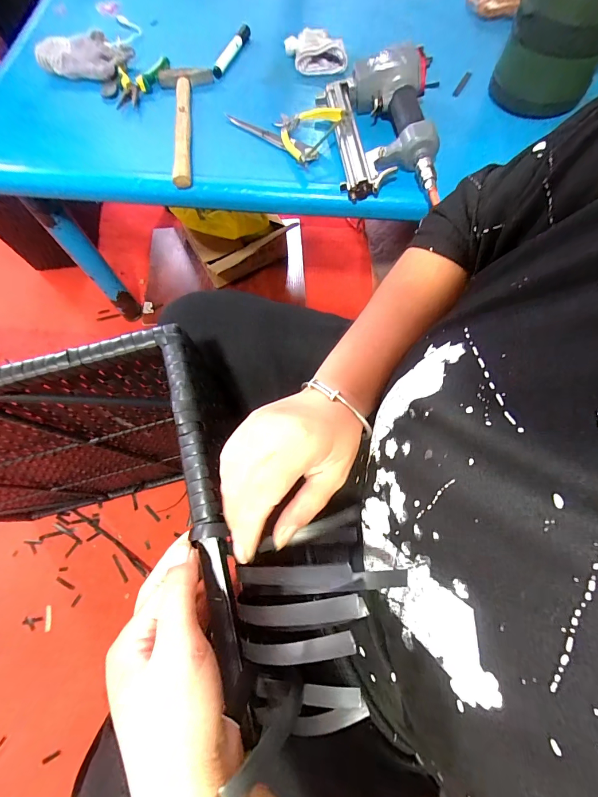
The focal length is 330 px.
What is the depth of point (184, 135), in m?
0.525
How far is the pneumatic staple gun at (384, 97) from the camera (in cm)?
48.3
